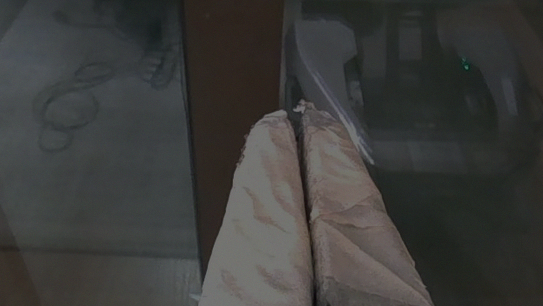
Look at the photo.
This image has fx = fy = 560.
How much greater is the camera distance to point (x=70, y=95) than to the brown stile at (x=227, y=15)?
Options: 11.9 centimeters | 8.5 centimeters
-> 11.9 centimeters
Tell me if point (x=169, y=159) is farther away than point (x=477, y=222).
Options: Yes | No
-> No
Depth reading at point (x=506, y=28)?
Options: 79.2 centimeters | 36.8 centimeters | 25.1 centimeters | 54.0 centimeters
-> 54.0 centimeters
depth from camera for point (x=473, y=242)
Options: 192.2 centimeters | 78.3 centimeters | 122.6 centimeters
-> 78.3 centimeters
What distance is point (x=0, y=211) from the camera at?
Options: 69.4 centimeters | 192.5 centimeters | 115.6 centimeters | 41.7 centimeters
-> 69.4 centimeters
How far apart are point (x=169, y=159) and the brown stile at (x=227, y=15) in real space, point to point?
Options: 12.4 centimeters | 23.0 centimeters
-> 23.0 centimeters
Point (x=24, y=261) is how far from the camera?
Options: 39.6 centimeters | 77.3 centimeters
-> 77.3 centimeters
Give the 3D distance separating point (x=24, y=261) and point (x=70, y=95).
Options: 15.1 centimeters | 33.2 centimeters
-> 33.2 centimeters
